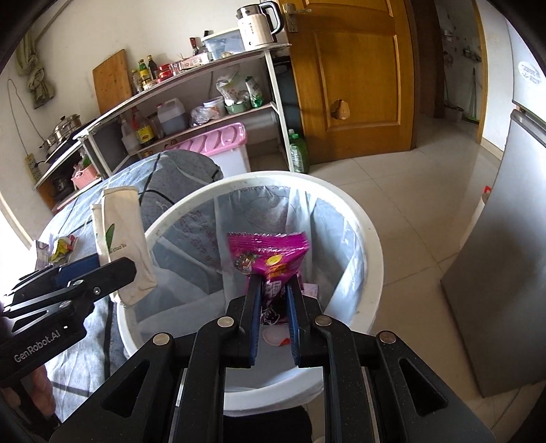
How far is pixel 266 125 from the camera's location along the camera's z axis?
1267 millimetres

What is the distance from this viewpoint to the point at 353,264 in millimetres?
164

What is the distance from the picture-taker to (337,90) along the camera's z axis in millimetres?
911

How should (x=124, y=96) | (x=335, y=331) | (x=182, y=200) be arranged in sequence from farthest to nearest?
(x=124, y=96) → (x=182, y=200) → (x=335, y=331)

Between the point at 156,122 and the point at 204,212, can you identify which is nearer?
the point at 204,212

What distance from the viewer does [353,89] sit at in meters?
0.903

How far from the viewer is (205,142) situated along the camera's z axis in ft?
3.288

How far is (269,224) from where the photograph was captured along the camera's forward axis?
27.1 cm

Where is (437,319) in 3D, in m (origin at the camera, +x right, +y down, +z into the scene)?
(0.542, 0.296, 0.479)

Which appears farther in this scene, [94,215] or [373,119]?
[373,119]

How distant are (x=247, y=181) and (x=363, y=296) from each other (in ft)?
0.621

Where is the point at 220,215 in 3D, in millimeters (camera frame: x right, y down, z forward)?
(-67, -18, 270)

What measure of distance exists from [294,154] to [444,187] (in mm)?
905

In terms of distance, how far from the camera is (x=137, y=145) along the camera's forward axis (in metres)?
1.086

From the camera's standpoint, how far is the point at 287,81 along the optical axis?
3.081ft

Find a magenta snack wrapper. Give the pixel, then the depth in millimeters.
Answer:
(270, 259), 114 millimeters

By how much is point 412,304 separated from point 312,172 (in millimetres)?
874

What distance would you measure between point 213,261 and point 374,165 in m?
1.171
